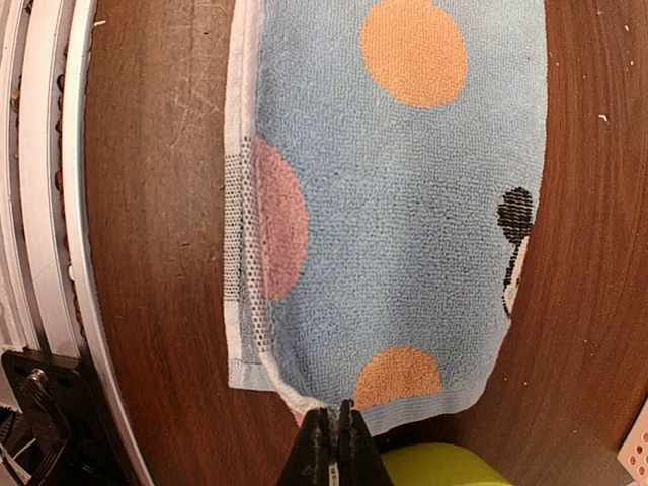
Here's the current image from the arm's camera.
larger camera distance the surface at (105, 391) or the surface at (115, 209) = the surface at (105, 391)
farther item, the surface at (565, 308) vs the surface at (176, 130) = the surface at (565, 308)
depth to the surface at (143, 227) = 12.7 centimetres
depth to the surface at (340, 304) = 13.2 centimetres
true distance the surface at (115, 209) to the surface at (340, 304) = 10.1 centimetres
the surface at (521, 177) depth = 13.0 centimetres
